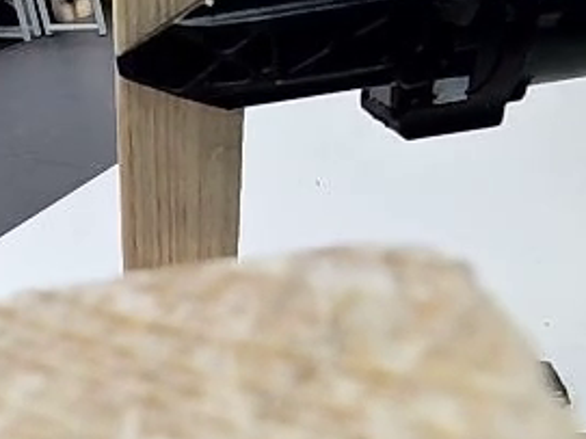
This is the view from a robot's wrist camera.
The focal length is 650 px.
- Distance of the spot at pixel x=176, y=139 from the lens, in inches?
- Around 8.0 in.
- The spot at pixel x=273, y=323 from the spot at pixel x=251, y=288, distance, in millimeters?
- Around 4 mm.
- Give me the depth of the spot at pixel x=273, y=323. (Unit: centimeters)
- Around 5.0 cm.
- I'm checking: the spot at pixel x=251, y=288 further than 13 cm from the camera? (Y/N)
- N.
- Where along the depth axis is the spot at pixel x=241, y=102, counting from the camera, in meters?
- Around 0.202 m.
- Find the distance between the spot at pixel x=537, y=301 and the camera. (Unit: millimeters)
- Around 428 mm.
